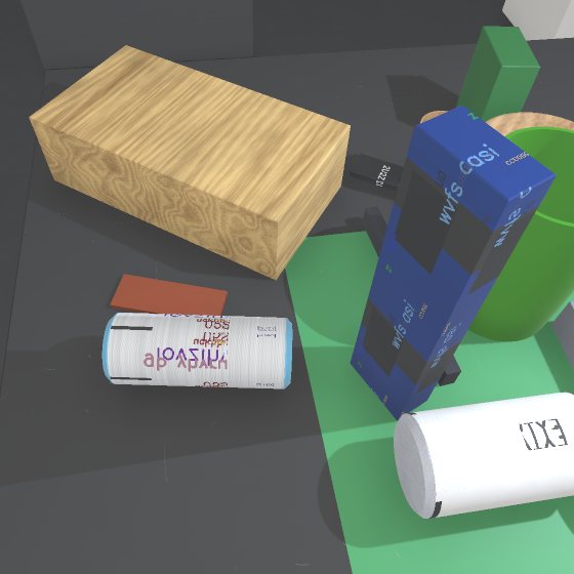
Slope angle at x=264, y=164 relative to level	0 degrees
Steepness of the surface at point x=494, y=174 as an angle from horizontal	0 degrees
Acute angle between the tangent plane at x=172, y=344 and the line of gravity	68 degrees
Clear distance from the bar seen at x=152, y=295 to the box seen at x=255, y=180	3.3cm
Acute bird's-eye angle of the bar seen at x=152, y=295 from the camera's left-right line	10 degrees
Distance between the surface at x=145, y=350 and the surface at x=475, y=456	22.7cm
